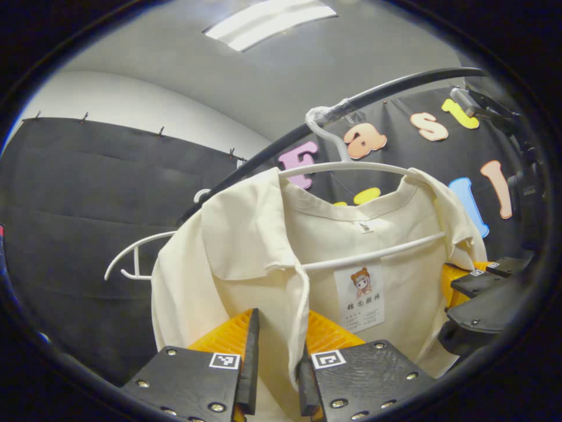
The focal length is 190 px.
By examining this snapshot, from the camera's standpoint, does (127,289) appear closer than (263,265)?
No

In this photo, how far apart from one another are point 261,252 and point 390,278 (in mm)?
135

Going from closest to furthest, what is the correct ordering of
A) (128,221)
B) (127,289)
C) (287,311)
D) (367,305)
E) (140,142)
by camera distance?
(287,311)
(367,305)
(127,289)
(128,221)
(140,142)

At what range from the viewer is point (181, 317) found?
4.04 inches

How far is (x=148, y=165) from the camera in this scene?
2.932 feet

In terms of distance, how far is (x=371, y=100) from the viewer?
19.7cm

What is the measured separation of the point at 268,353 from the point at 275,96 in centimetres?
261.8

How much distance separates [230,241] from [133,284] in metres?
0.814

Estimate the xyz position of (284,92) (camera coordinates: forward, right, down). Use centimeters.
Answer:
(194.9, 7.6, -171.1)

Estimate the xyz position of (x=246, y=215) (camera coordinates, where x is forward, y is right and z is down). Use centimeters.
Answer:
(14.7, -2.8, 0.5)

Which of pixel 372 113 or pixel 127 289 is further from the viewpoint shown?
pixel 372 113

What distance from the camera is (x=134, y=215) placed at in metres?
0.718

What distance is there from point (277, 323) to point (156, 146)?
1358 millimetres

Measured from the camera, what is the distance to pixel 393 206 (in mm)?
194

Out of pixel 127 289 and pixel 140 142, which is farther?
pixel 140 142

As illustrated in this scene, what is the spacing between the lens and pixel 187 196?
40.88 inches

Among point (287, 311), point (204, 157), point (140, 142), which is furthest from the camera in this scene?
point (204, 157)

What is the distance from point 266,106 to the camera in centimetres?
216.7

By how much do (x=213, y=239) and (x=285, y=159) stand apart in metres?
1.225

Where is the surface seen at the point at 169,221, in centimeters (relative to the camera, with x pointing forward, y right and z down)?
(87.0, -59.3, 6.2)

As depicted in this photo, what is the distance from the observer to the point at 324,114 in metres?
0.220

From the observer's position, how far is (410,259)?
0.160 metres

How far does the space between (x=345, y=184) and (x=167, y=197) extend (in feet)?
3.213
